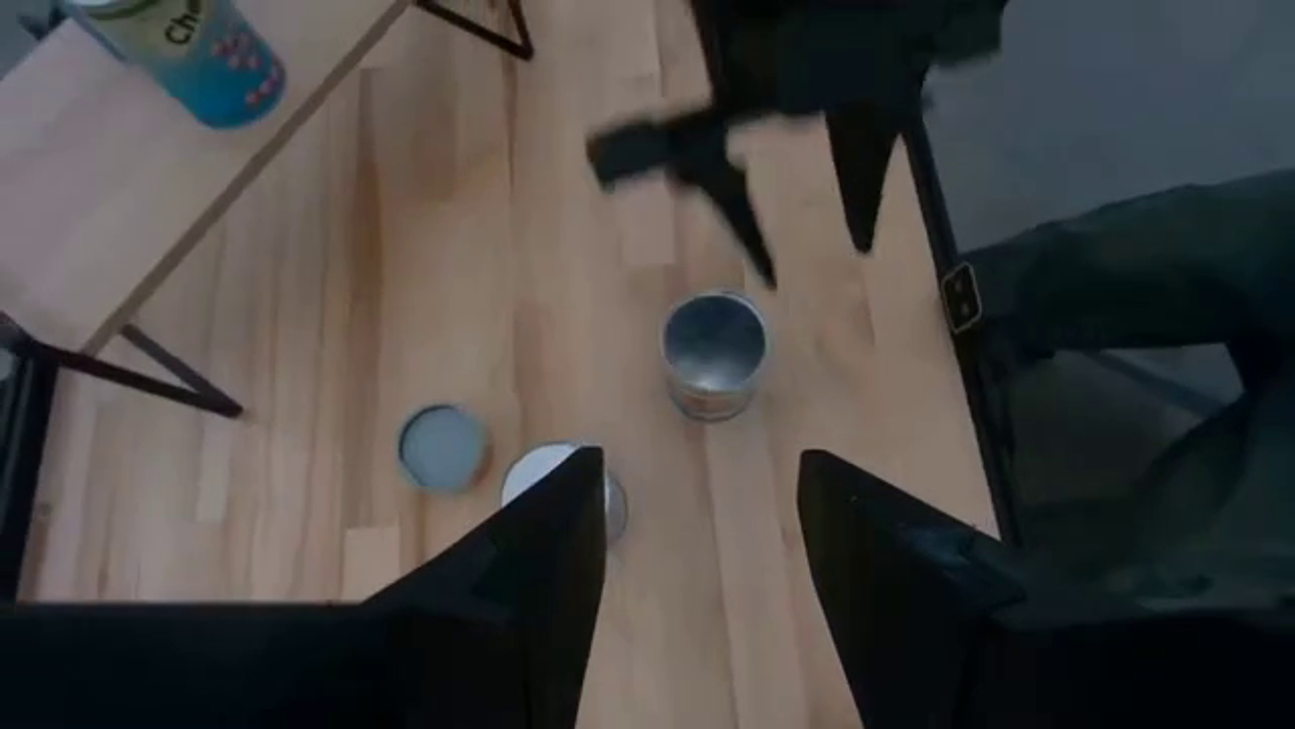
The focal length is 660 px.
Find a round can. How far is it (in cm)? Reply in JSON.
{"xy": [717, 333], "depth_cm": 41.3}
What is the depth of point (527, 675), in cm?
6.2
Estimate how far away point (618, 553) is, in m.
0.47
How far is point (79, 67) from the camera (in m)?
0.44
